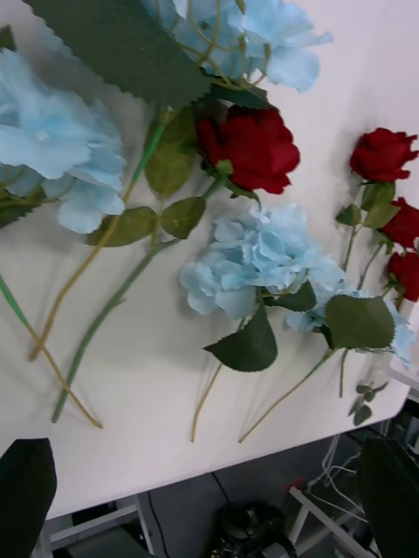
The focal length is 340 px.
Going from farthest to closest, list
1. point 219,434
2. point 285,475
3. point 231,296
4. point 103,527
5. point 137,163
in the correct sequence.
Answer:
1. point 285,475
2. point 103,527
3. point 219,434
4. point 231,296
5. point 137,163

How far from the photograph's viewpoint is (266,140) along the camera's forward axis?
0.824 feet

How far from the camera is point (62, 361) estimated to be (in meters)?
0.281

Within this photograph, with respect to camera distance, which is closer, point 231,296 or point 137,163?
point 137,163

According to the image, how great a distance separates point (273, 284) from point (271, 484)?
2448 mm

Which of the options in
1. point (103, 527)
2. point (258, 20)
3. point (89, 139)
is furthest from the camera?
point (103, 527)

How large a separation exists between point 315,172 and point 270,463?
223.7cm

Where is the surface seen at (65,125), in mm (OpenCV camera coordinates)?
(-69, -75, 166)

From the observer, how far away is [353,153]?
462 millimetres

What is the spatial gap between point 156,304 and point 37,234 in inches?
4.92

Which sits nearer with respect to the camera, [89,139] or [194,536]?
[89,139]

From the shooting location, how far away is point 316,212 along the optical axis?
0.449 metres

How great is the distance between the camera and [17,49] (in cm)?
20.1

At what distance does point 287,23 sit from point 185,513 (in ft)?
6.744

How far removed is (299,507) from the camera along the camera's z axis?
2.674 meters

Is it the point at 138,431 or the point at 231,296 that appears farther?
the point at 138,431

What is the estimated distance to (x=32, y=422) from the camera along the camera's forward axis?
0.916 ft

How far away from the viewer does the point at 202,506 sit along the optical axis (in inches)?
71.61

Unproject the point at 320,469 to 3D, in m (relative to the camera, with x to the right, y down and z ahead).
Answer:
(0.930, 1.570, 2.790)

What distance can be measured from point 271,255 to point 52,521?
1.870 feet

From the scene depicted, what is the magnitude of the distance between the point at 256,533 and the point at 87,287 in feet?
7.234

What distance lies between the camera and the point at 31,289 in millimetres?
248

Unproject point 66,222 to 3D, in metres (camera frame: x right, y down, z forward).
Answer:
(-0.084, -0.034, 0.203)
